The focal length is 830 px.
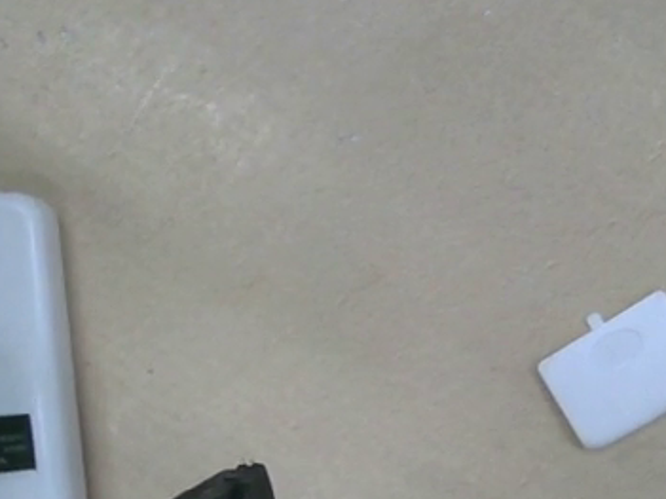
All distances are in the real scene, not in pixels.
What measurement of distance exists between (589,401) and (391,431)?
64mm

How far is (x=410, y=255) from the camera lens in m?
0.26

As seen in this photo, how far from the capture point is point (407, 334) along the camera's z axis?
10.38 inches

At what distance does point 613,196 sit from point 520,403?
73mm

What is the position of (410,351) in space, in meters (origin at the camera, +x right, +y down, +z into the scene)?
(0.025, 0.033, 0.263)

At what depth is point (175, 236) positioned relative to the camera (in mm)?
272

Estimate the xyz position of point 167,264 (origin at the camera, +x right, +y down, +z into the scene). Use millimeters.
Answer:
(-50, 5, 272)

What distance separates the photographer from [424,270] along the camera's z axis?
0.26m

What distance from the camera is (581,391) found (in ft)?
0.83

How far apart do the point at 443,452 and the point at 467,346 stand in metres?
0.04

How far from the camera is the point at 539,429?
25.8 centimetres

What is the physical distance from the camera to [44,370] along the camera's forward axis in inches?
10.15

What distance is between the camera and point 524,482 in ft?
0.85

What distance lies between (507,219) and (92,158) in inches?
5.12

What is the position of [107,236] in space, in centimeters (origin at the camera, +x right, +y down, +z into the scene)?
(-6.8, -0.3, 27.4)

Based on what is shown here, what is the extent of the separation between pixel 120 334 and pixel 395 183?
0.324ft

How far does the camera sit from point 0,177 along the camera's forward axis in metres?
0.28
